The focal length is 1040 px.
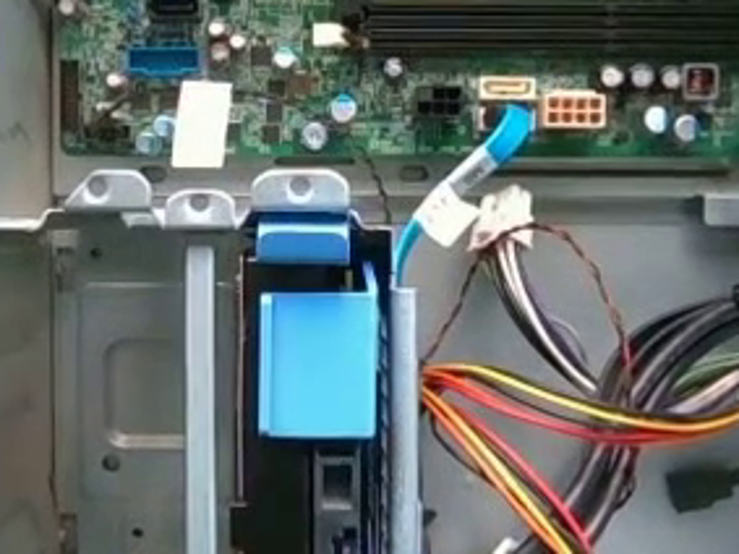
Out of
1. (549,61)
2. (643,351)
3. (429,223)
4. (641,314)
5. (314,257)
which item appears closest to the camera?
(314,257)

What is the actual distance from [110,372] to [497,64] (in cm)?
15.8

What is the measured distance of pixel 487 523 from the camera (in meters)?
0.35

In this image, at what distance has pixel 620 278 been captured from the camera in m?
0.34

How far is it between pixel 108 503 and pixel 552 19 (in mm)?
209

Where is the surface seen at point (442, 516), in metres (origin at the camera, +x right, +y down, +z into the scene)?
(0.024, 0.079, 0.346)

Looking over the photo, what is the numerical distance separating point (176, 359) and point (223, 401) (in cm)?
14.7

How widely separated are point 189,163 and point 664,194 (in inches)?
6.38

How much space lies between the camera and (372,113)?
32.0 centimetres

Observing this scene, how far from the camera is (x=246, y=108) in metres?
0.32

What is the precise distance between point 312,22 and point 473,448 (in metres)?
0.14

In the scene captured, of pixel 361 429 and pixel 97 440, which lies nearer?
pixel 361 429

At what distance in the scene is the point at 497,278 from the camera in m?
0.32

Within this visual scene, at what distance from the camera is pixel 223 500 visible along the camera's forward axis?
0.20m

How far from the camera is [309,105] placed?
0.32 metres

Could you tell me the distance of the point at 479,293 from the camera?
33.8 centimetres

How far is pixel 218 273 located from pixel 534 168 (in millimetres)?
171

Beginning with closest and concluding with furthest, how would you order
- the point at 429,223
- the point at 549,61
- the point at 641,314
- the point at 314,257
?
the point at 314,257 → the point at 429,223 → the point at 549,61 → the point at 641,314

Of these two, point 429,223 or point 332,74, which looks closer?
point 429,223

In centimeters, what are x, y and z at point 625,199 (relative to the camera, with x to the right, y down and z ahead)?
(8.2, -2.5, 33.9)

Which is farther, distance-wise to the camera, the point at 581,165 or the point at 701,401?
the point at 581,165

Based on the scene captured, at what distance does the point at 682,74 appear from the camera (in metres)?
0.32

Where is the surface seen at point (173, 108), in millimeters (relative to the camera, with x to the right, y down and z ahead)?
(-61, -52, 316)
